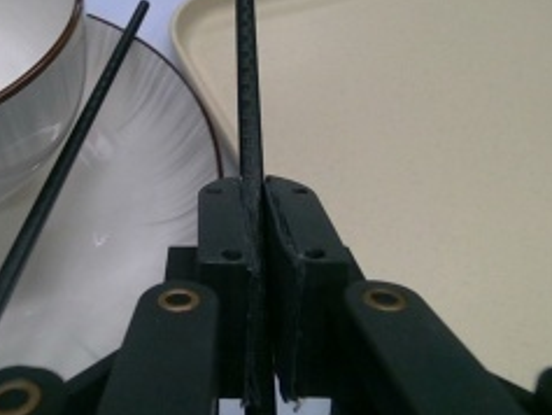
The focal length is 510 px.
What's the depth to the white ceramic bowl at pixel 22,40 in cm?
16.7 cm

What distance separates the spot at pixel 385,99 from the camera in cm?
23.2 cm

what is distance of the spot at pixel 101,215 to the camera
Use cm.
17.0 cm

What is the depth value of the spot at pixel 413,269 in cm?
18.5 cm

